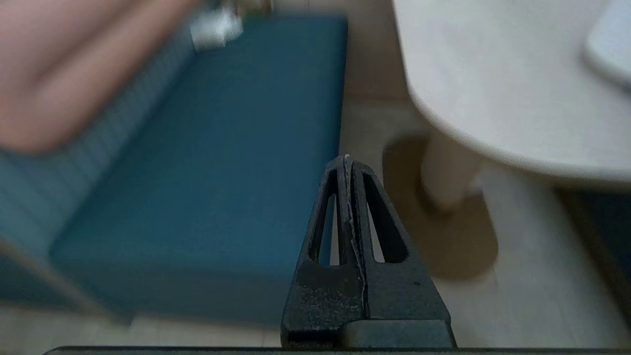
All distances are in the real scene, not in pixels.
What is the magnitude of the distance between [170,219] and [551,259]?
124.7 cm

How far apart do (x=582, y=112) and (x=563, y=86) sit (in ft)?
0.200

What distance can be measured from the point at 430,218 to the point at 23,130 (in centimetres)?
114.8

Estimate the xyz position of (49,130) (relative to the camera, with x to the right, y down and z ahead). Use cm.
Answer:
(-43.2, -8.3, 51.5)

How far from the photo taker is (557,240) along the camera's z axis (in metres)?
1.190

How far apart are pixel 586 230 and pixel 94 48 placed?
1.541m

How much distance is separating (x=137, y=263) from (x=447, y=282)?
92.4 centimetres

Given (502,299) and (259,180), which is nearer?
(259,180)

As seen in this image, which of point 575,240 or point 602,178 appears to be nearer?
point 602,178

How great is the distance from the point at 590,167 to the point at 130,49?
79.6cm

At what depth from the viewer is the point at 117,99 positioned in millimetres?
741

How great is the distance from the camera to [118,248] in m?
0.557

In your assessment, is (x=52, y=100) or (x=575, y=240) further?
(x=575, y=240)

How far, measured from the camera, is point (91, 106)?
579 millimetres

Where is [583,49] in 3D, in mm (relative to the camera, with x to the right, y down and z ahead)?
(440, -219, 531)

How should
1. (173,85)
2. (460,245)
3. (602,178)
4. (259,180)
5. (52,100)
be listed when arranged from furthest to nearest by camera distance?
(460,245), (173,85), (259,180), (52,100), (602,178)

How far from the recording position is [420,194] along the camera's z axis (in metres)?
1.277

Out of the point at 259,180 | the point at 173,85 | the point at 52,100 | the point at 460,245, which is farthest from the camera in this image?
the point at 460,245

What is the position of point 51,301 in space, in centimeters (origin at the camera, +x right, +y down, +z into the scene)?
(-77.8, 34.9, 93.3)

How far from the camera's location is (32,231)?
1.780ft

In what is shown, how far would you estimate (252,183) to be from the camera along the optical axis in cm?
67.0

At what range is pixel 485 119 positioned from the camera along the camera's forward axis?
1.276 feet

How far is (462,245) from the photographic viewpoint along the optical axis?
114.2 centimetres
